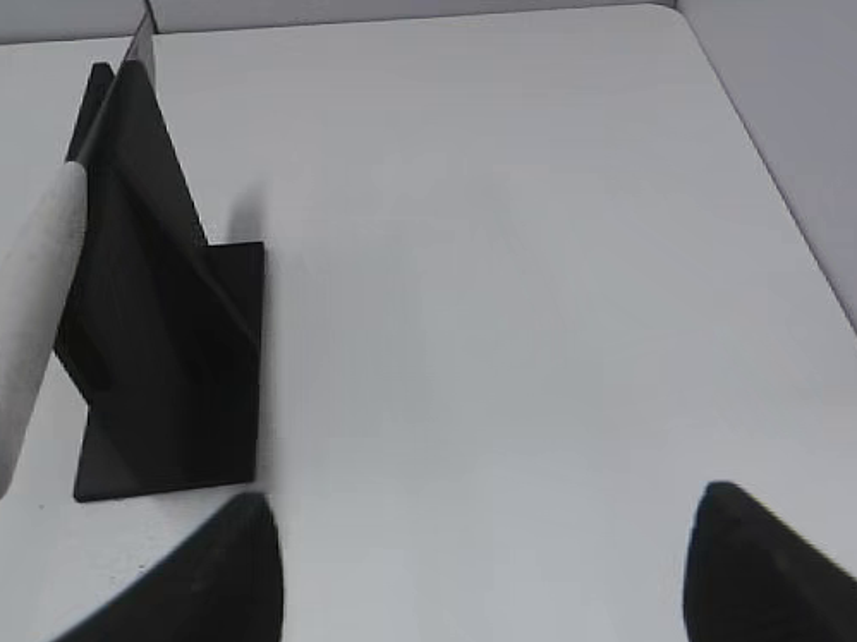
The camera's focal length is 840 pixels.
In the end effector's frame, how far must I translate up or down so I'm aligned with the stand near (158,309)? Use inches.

down 2.0

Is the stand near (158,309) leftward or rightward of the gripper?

left

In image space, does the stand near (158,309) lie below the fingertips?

no

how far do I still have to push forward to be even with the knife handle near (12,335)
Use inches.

5.1

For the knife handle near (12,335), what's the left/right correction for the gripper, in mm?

left 133

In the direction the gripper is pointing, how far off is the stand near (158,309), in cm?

25.3

